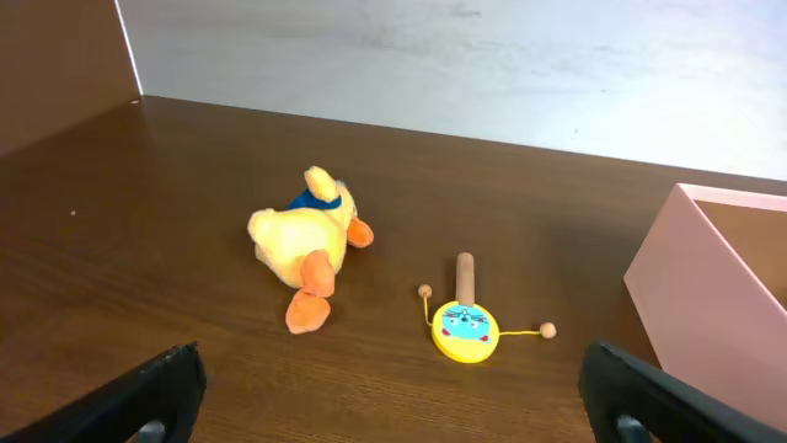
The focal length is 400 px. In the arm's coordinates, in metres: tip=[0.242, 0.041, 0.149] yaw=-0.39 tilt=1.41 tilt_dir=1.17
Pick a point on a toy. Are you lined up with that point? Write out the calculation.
Toy: pixel (301, 235)
Going straight down, the gripper lands: below the image
Error right in the image ~ -0.064 m
Error up in the image ~ 0.185 m
Image right, in the arm's axes = (cos(yaw), sin(yaw)) = (cos(-0.39), sin(-0.39)) = (0.925, -0.380)
Image up, in the arm's axes = (-sin(yaw), cos(yaw)) = (0.380, 0.925)
Move = error right * image right + error up * image up = -0.064 * (0.925, -0.380) + 0.185 * (0.380, 0.925) = (0.011, 0.195) m
New position = tip + move = (0.242, 0.041) + (0.011, 0.195) = (0.253, 0.236) m
Distance to move = sqrt(0.011**2 + 0.195**2) = 0.195 m
Lined up (within 0.02 m)? 0.195 >= 0.02, so no
